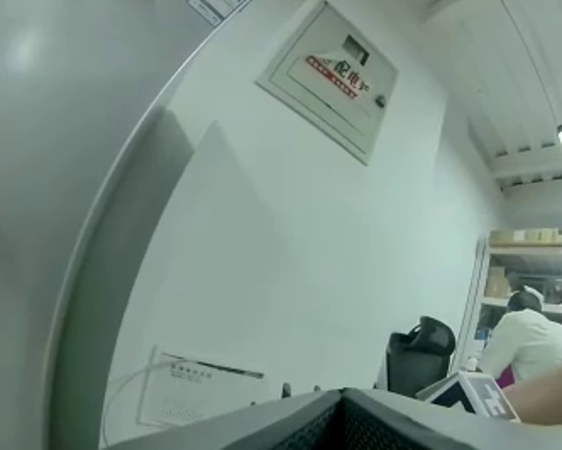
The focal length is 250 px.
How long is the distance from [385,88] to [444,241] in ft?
3.394

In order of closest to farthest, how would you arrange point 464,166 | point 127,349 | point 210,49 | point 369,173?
point 127,349
point 210,49
point 369,173
point 464,166

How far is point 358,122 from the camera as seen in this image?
908 millimetres

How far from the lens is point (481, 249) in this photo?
164.8 centimetres

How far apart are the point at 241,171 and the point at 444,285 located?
4.775 ft

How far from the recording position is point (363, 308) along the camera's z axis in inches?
33.54

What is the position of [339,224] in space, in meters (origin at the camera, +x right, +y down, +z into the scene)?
(0.193, -0.005, 0.839)

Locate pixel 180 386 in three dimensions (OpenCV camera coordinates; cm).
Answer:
(-27.8, 40.1, 58.4)

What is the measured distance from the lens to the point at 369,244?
2.913 feet

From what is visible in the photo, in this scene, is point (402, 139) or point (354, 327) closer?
point (354, 327)

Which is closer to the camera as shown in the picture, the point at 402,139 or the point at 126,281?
the point at 126,281

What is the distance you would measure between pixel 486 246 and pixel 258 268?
1.884 m

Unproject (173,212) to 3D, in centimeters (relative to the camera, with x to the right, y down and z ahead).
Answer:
(-26.7, -3.4, 64.4)

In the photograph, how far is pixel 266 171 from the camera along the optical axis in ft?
2.466

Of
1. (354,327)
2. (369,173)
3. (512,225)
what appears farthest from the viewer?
(512,225)

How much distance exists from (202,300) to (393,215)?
75.7 centimetres

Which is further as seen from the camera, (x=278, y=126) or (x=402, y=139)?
(x=402, y=139)

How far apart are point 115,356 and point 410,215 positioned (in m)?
1.119

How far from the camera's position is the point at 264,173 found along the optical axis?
2.456 ft

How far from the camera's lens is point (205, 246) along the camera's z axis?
0.667 metres

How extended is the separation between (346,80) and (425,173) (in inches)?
22.11

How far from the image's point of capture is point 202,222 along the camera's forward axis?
66.9 centimetres

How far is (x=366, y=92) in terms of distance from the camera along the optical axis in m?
0.942
